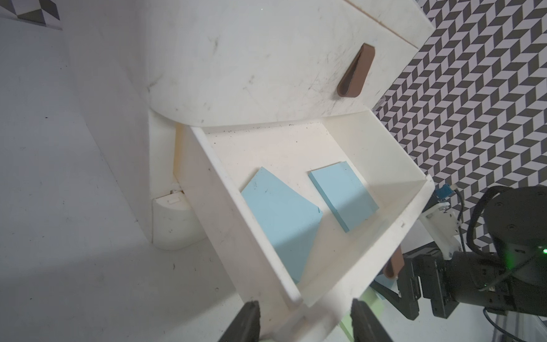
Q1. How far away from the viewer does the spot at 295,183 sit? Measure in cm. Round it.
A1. 23 centimetres.

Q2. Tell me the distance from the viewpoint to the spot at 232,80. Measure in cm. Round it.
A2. 12 centimetres.

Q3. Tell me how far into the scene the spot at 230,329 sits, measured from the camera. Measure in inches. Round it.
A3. 3 inches.

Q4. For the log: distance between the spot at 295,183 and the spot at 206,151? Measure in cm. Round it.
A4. 13 centimetres.

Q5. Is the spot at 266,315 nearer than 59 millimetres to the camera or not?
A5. No.

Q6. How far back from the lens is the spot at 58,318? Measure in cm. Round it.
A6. 17 centimetres.

